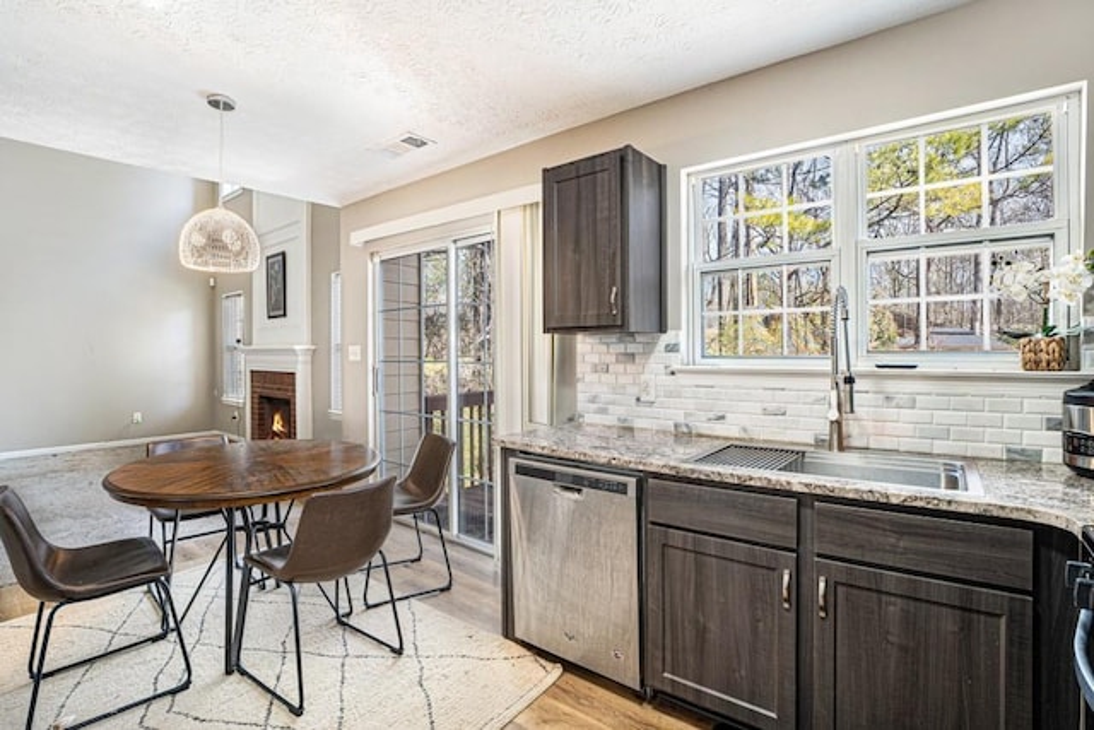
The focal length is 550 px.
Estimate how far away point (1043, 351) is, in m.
1.866
